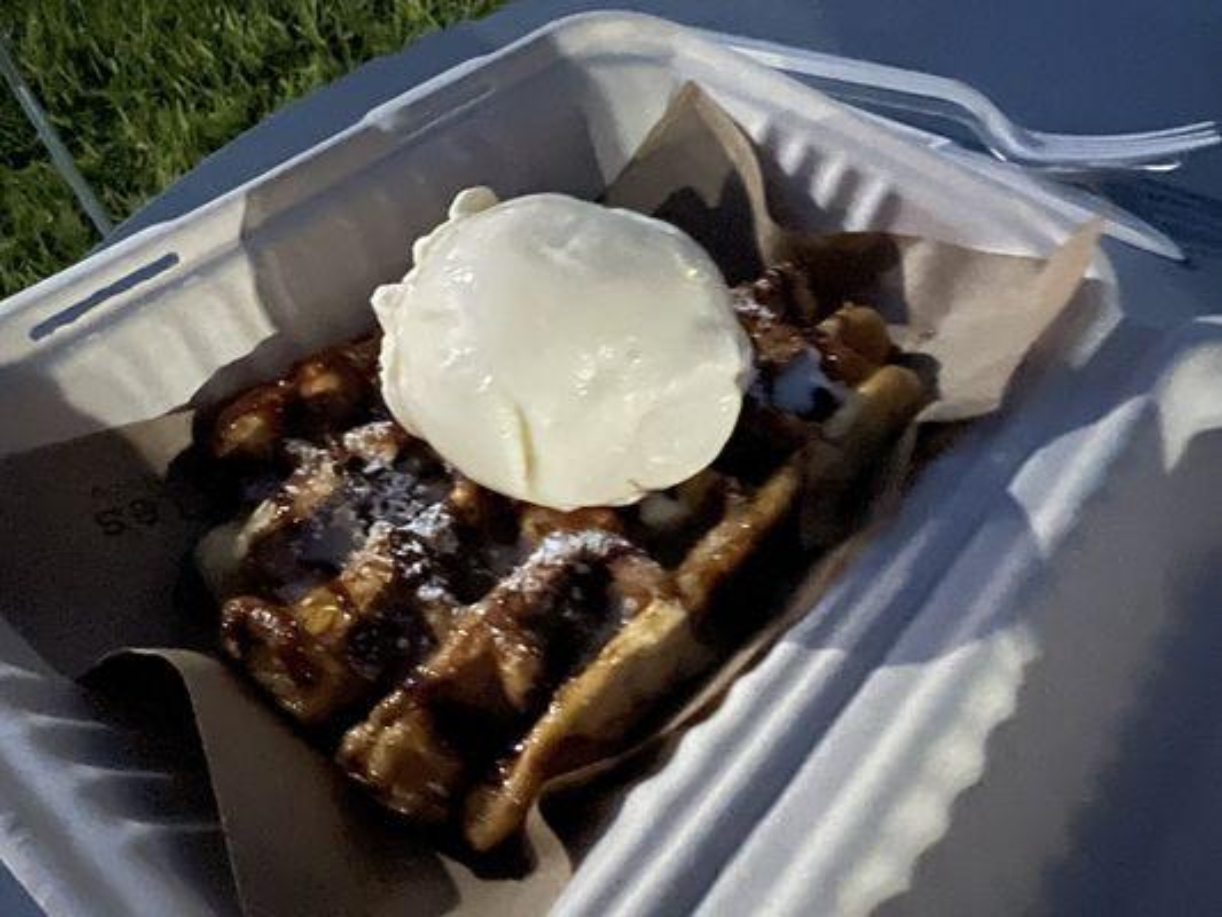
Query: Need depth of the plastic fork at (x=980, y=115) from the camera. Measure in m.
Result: around 0.63 meters
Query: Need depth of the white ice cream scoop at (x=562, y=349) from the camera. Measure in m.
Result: around 0.50 meters
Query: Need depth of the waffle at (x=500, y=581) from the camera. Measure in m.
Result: around 0.52 meters
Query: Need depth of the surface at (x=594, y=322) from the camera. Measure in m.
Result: around 0.51 meters
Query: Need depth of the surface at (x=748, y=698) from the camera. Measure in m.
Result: around 0.47 meters
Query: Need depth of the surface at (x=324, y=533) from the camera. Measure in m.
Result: around 0.53 meters
